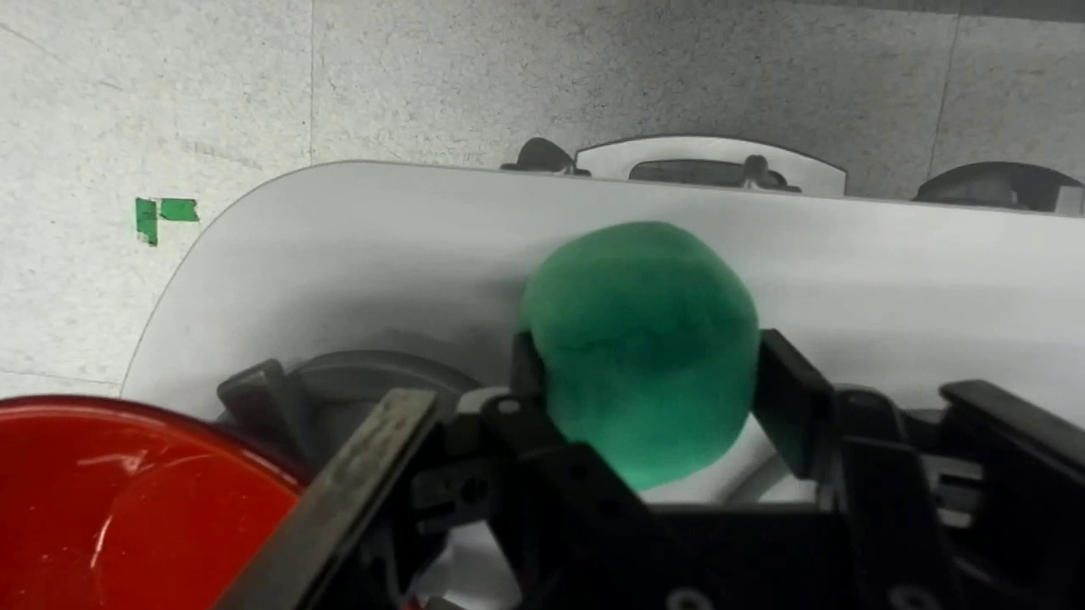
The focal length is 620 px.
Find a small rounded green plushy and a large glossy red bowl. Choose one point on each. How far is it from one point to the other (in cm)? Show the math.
Small rounded green plushy: pixel (645, 323), depth ≈ 14.6 cm
Large glossy red bowl: pixel (119, 510), depth ≈ 17.5 cm
Gap across the image ≈ 15.2 cm
Depth gap = 17.5 - 14.6 = 2.9 cm
Total distance = √(gap across the image² + depth gap²) = √(15.2² + 2.9²) = 15.5 cm
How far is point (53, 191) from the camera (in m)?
0.680
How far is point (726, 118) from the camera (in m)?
0.591
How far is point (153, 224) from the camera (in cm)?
67.6
